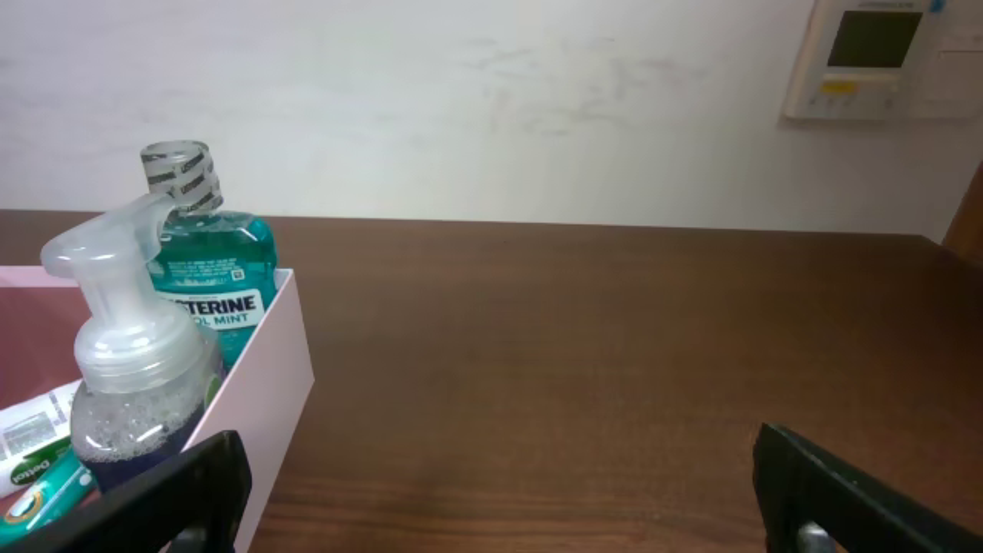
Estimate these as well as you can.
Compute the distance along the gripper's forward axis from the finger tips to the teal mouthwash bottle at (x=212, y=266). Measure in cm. 18.3
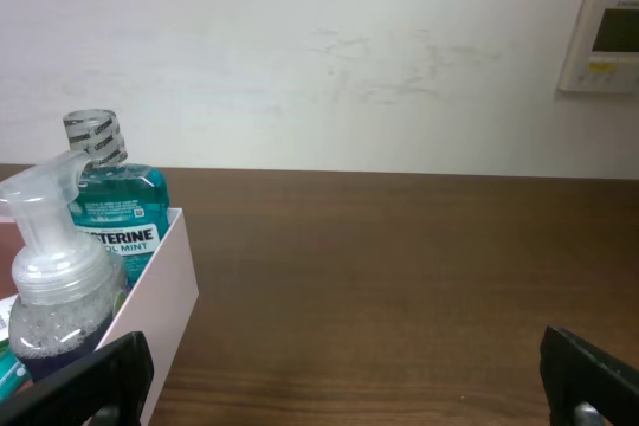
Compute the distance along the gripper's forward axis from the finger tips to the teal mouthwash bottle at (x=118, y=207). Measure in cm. 18.2
